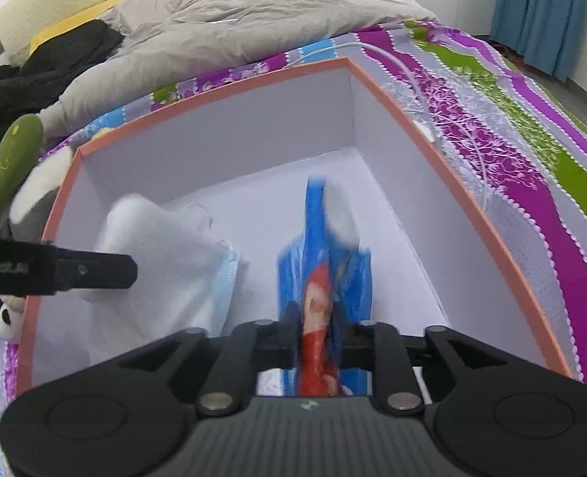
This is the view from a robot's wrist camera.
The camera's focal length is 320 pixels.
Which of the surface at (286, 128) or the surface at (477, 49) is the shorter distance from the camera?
The surface at (286, 128).
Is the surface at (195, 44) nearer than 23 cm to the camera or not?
Nope.
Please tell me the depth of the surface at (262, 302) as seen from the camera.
27.1 cm.
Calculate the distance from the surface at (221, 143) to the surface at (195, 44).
29.6 cm.
